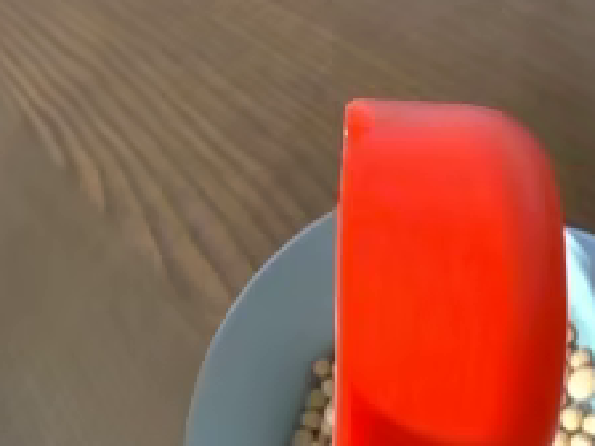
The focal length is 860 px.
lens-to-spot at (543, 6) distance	14 inches.
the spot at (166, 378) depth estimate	15 inches.
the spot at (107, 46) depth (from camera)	21 inches.
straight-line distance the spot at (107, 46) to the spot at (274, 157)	8 inches.
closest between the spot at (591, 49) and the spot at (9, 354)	The spot at (591, 49).
